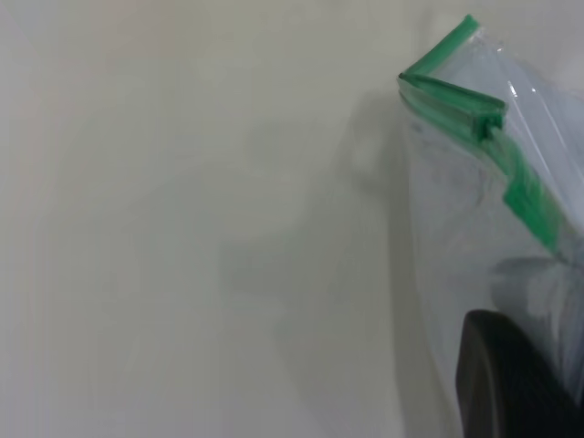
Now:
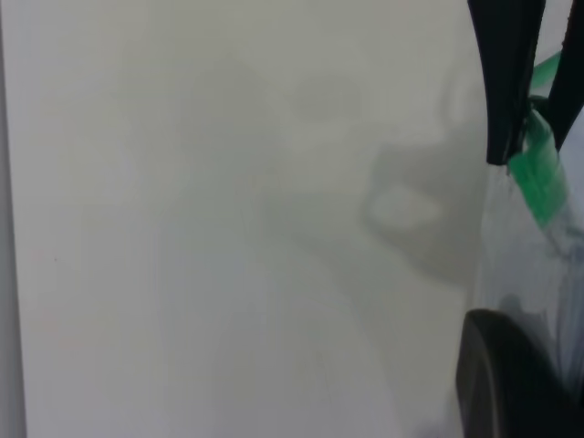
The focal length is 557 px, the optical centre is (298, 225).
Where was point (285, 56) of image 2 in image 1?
[232, 28]
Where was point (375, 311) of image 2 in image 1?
[298, 283]
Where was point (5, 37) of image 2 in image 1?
out of view
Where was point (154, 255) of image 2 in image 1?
[69, 211]
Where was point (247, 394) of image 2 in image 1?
[153, 359]
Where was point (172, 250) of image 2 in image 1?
[90, 207]
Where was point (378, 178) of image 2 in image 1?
[313, 153]
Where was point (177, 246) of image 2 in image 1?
[95, 203]
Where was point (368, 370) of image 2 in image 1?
[284, 341]
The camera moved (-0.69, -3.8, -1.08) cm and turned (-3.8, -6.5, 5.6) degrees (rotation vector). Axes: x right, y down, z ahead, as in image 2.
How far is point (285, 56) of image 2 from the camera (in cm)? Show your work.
In image 1: (232, 28)
Lens distortion: small
With the camera's turn undone = (232, 28) rotated by (3.8, 6.5, -5.6) degrees = (274, -8)
Parallax in y = -8 - 56 = -64 px
Pixels from centre = -8 - 225 = -233 px
Depth = (focal length * move down - pixels from centre * move ahead) / parallax = (557 * (-3.8) - (-233) * (-1.08)) / (-64) = (-2116.6 - 251.64) / (-64) = -2368.24 / (-64) = 37.0 cm
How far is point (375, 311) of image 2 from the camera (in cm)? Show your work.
In image 1: (298, 283)
Lens distortion: small
With the camera's turn undone = (298, 283) rotated by (3.8, 6.5, -5.6) degrees = (365, 243)
Parallax in y = 243 - 311 = -68 px
Pixels from centre = 243 - 225 = 18 px
Depth = (focal length * move down - pixels from centre * move ahead) / parallax = (557 * (-3.8) - 18 * (-1.08)) / (-68) = (-2116.6 - (-19.44)) / (-68) = -2097.16 / (-68) = 30.8 cm
